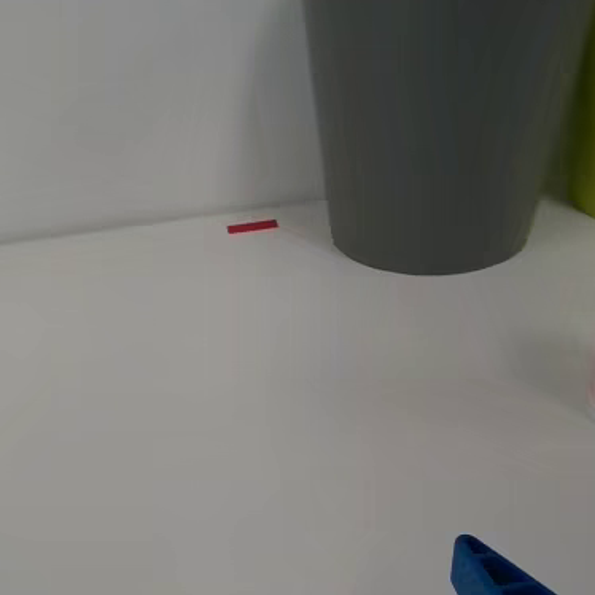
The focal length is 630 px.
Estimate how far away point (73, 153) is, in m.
0.56
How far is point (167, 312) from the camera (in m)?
0.46
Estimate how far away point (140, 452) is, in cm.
33.9
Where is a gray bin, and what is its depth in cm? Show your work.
Location: (439, 77)
Opposite edges: (314, 98), (579, 65)
Apparent size = √((579 − 314)² + (98 − 65)²) = 267 px
True size ≈ 17.0 cm
Depth = focal length × true size ÷ apparent size = 630 × 17.0 ÷ 267 = 40.1 cm
